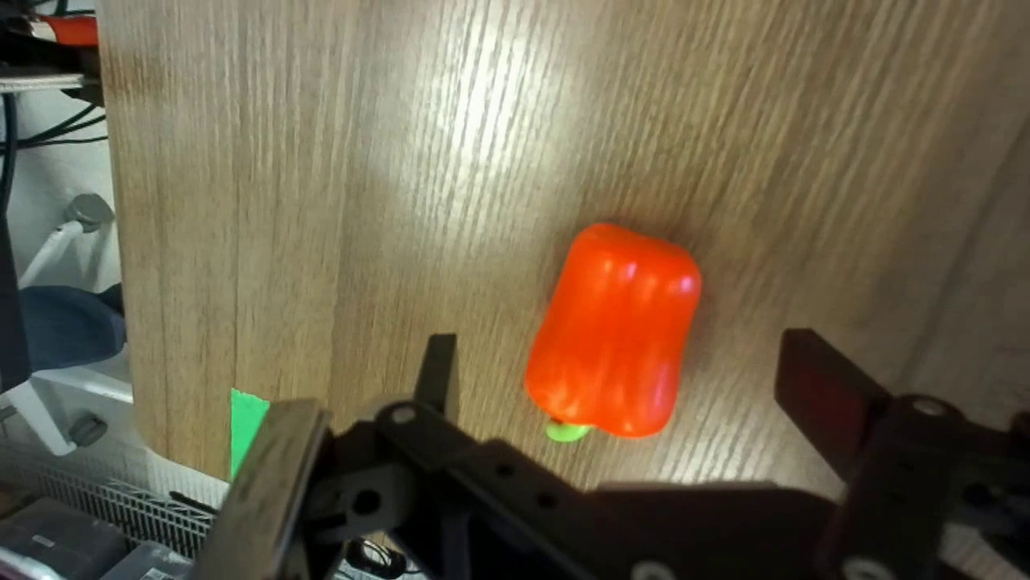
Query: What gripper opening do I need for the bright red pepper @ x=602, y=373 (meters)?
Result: Around 0.04 meters across.
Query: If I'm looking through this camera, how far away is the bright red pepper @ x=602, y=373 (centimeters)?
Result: Roughly 18 centimeters from the viewpoint.
